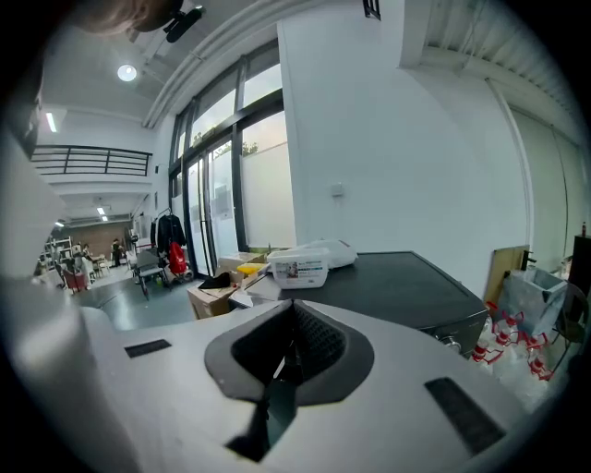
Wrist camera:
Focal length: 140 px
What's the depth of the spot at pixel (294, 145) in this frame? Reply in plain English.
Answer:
It's 1106 mm away.
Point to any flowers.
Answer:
I don't see the flowers anywhere in the frame.
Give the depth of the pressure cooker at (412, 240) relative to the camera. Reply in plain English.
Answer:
I can't answer that: there isn't a pressure cooker in the photo.
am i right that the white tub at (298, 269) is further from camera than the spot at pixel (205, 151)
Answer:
No.
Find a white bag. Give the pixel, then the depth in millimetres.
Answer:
(334, 248), 494 mm
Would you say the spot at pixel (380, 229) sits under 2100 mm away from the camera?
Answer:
Yes.
